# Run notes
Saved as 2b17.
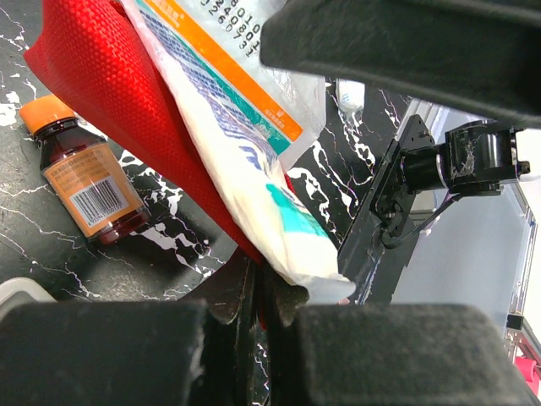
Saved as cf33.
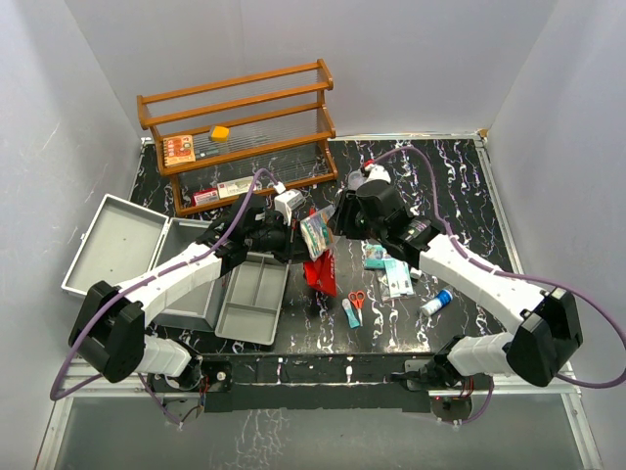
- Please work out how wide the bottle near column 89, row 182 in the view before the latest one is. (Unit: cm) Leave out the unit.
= 4.3
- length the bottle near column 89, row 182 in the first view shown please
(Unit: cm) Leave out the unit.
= 9.8
